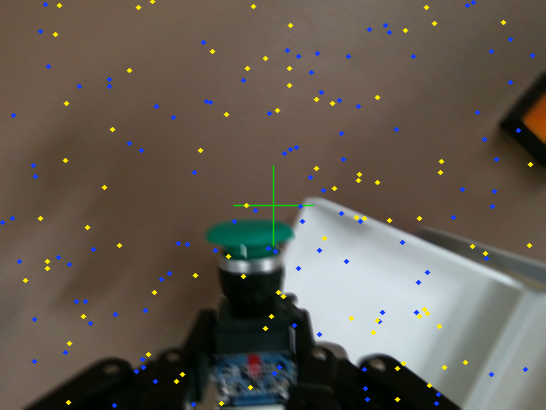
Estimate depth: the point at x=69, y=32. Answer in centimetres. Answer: ~31.3 centimetres.
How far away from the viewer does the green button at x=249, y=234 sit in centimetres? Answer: ~13.7 centimetres.
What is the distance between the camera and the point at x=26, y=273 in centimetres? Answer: ~34.4 centimetres.
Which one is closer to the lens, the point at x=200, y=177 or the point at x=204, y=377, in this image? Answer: The point at x=204, y=377.
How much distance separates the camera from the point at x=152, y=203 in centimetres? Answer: ~34.1 centimetres.
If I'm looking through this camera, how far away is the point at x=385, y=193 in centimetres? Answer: ~35.5 centimetres.
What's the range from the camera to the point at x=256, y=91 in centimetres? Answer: ~33.1 centimetres.
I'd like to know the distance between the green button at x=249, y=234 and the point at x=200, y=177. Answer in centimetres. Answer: ~21.8 centimetres.
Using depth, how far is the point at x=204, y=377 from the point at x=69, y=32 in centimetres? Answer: ~34.1 centimetres.
